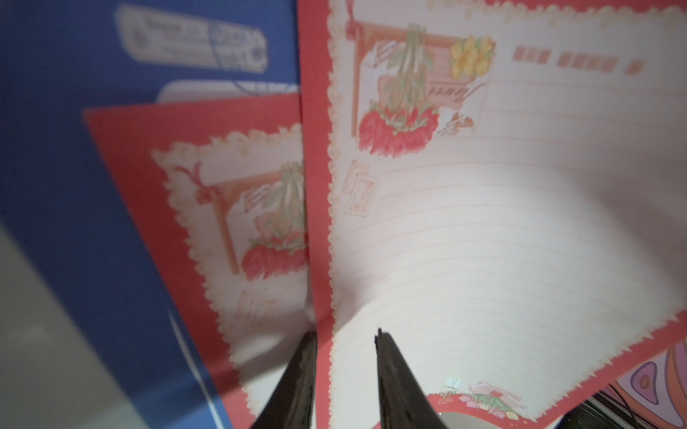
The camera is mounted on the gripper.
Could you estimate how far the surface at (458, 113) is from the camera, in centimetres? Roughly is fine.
8
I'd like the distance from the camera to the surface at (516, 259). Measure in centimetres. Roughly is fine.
11
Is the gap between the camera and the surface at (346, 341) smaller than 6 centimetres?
no
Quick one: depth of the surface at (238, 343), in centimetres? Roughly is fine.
8
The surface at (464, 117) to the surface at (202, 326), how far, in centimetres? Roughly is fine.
10
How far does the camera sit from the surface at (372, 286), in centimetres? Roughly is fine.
10
